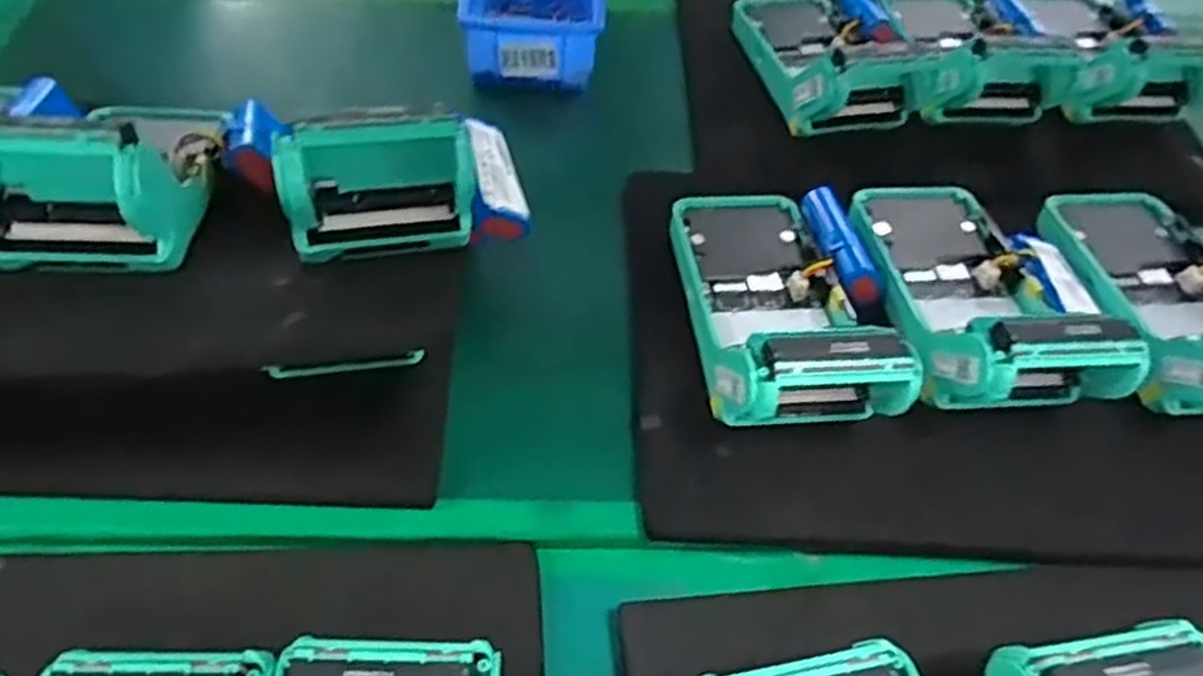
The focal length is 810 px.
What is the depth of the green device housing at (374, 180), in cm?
33.6
